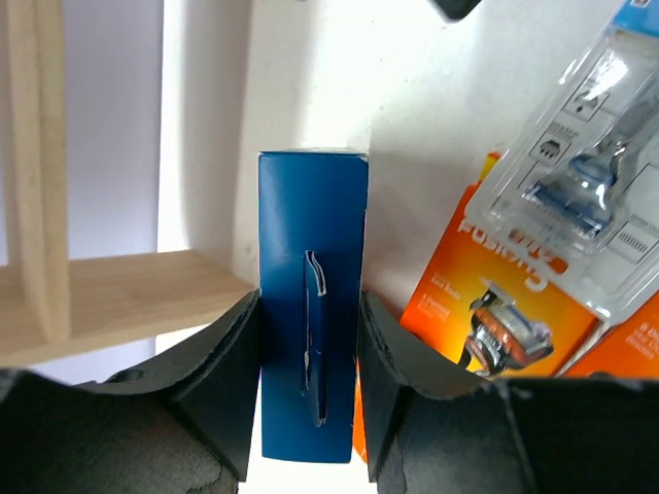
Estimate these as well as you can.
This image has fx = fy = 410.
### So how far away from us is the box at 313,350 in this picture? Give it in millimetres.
Looking through the camera, the box at 313,350 is about 133 mm away.

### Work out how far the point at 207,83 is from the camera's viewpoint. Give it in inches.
In this image, the depth of the point at 207,83 is roughly 20.4 in.

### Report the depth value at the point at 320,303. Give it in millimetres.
The point at 320,303 has a depth from the camera of 125 mm.

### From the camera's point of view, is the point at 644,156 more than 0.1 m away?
yes

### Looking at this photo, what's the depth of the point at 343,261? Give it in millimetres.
The distance from the camera to the point at 343,261 is 133 mm.

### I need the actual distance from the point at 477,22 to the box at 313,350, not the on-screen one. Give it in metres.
distance from the point at 477,22 to the box at 313,350 is roughly 0.251 m

